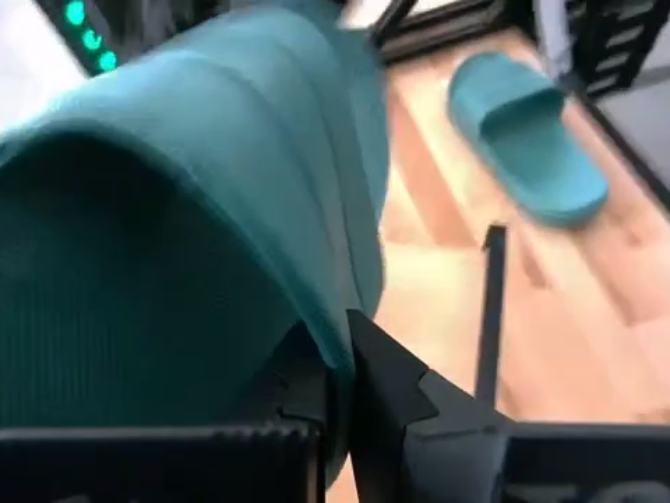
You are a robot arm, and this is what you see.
Q1. From the camera's point of view, is the spot at (x=552, y=319) more than 70 cm away? True or false?
A1. false

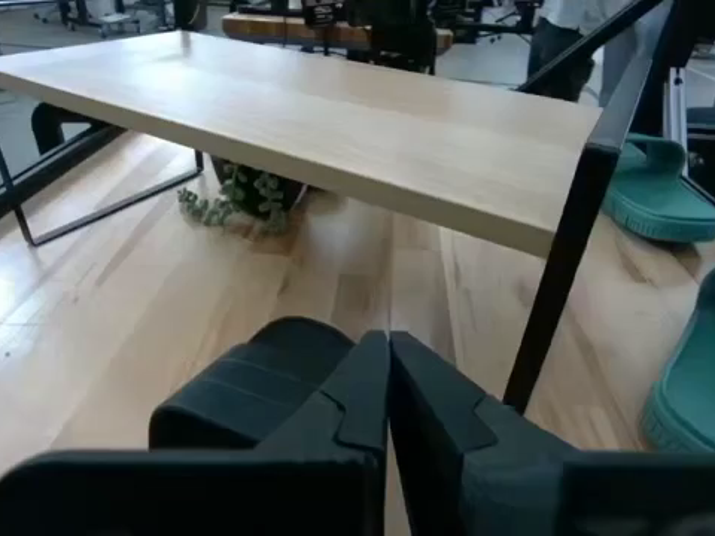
Q2. From the camera's point of view, is the spot at (x=94, y=55) more than 80 cm away? True or false?
A2. false

